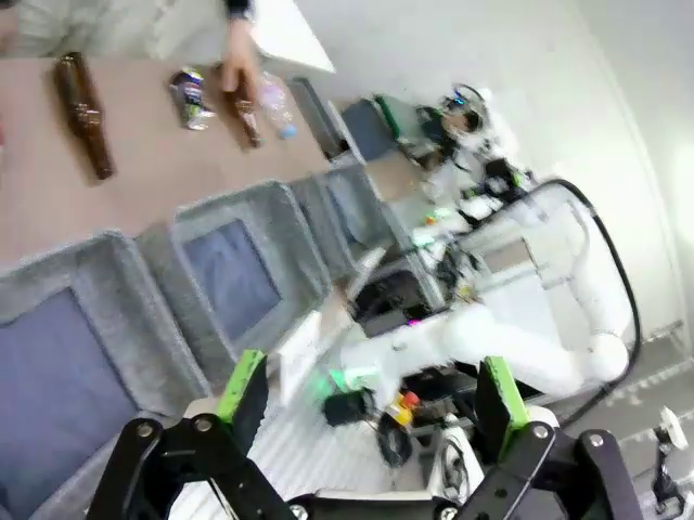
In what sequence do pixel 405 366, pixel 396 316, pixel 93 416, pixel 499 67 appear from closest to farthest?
pixel 93 416, pixel 405 366, pixel 396 316, pixel 499 67

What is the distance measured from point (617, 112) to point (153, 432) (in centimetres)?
397.8

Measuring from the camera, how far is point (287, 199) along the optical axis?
64.2cm

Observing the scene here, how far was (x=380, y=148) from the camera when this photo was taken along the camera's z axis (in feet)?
6.299

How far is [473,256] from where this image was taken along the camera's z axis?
2910 millimetres

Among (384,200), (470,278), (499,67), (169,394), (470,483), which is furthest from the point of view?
(499,67)

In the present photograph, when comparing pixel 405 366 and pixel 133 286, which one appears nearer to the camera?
pixel 133 286

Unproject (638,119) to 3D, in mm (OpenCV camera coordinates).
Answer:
(2606, -1310, 2666)

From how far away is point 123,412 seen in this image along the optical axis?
363 mm

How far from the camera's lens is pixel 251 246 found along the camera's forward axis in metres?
0.662

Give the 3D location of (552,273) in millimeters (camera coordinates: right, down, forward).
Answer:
(1897, 73, 3308)

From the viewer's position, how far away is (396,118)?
1970 mm

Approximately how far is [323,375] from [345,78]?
134.29 inches

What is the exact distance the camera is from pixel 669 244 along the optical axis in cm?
295.9

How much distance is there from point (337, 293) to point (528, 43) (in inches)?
132.20

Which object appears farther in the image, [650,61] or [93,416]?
[650,61]

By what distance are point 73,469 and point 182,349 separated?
0.181 m

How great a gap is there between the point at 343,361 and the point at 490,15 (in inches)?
136.11

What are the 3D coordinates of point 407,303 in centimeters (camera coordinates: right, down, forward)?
(35.0, 22.4, 228.3)

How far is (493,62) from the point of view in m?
3.089

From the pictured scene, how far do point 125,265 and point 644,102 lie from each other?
12.065 ft

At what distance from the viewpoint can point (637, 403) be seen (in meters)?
2.802

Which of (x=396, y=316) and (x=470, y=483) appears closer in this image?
(x=470, y=483)
